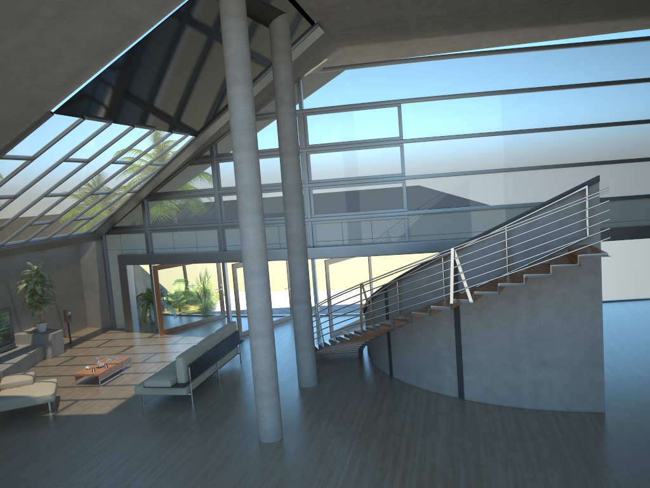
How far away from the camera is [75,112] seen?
908 centimetres

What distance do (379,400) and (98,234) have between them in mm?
10374

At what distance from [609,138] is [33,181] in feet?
41.9

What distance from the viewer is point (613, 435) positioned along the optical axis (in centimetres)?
793

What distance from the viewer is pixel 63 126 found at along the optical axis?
30.5 feet

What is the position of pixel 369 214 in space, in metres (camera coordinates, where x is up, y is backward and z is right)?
(0.74, -14.16, 1.11)

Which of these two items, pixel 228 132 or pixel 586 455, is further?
pixel 228 132

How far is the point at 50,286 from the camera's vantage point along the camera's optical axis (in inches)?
581

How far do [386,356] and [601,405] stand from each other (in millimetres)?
3927

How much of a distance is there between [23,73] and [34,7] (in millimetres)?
1294

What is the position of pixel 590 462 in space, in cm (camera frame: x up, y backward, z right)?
(-282, -725, 341)

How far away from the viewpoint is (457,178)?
45.5 ft

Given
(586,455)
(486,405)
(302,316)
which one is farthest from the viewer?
(302,316)

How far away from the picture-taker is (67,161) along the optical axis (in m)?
10.5

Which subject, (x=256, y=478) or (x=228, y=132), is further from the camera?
(x=228, y=132)

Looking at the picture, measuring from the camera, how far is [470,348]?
9.42m

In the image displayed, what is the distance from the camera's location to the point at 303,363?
10744 mm

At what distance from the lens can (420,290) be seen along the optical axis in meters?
10.00

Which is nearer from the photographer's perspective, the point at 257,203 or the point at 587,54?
the point at 257,203

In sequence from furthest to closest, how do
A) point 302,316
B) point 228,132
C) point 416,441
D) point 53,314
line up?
point 53,314, point 228,132, point 302,316, point 416,441

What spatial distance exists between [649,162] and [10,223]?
14665 millimetres

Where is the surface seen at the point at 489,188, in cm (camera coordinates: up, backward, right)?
(136, -1382, 405)

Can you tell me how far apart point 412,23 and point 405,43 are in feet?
5.73
